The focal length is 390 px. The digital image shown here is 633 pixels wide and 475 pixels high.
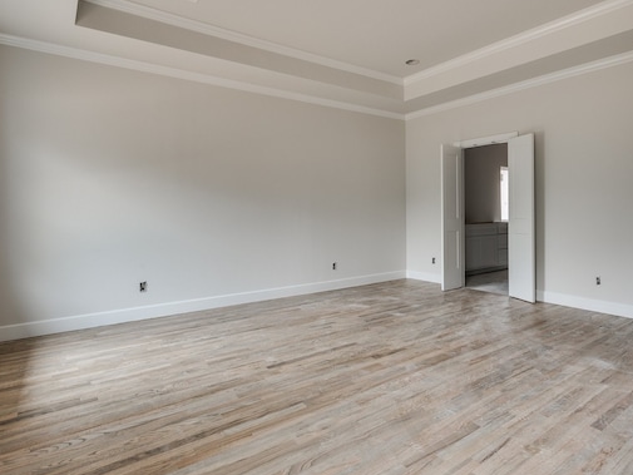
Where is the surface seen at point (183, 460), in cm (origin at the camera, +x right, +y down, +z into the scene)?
(-64, 107, 194)

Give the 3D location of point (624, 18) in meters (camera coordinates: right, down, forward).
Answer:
(2.79, -1.99, 3.40)

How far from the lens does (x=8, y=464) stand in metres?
1.93

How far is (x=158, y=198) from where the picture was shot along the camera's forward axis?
14.3 ft

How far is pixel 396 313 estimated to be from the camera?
4462 millimetres

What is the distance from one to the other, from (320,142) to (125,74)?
2.58m

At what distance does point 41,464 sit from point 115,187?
112 inches

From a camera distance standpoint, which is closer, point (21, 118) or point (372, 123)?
point (21, 118)

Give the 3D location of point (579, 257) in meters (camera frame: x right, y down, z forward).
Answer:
(3.09, 0.23, 4.54)

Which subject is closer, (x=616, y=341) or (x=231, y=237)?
(x=616, y=341)

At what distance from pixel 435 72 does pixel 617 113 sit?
2123 millimetres

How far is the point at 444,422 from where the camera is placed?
7.24 feet

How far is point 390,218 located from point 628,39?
12.0 feet

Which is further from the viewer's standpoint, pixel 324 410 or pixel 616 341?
pixel 616 341

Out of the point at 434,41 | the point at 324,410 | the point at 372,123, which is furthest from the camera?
the point at 372,123

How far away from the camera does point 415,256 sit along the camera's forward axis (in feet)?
21.4

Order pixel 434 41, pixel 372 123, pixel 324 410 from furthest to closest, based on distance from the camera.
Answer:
pixel 372 123, pixel 434 41, pixel 324 410

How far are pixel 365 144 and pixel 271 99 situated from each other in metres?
1.70

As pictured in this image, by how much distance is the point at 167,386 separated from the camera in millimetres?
2746

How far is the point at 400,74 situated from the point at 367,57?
0.86 metres

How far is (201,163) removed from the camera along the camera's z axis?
462 cm

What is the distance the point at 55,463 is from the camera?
194 cm

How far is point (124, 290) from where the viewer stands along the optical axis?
424cm
